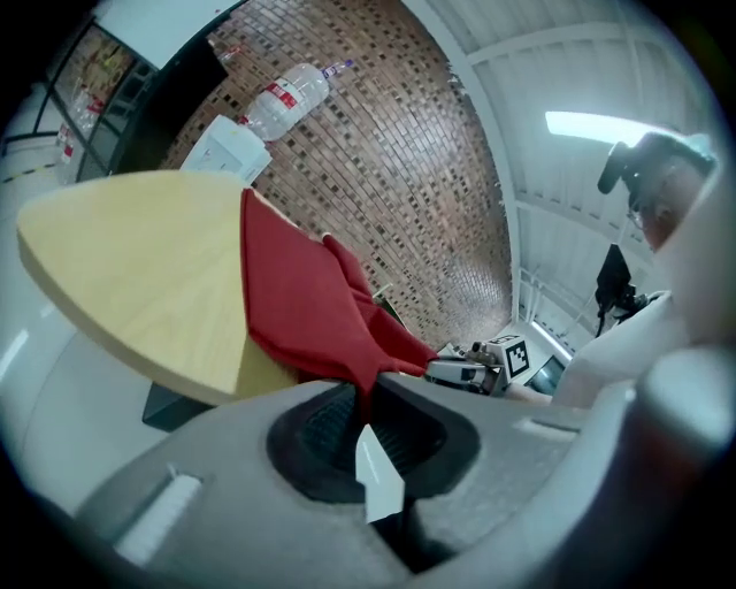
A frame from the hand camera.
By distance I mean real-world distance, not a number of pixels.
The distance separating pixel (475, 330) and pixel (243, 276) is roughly 3.94 m.
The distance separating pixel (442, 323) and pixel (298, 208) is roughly 2.44 m.
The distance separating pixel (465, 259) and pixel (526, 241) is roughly 1.48 m.
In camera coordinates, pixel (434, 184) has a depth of 1.31 m.
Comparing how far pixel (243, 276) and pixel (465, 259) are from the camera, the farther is pixel (465, 259).
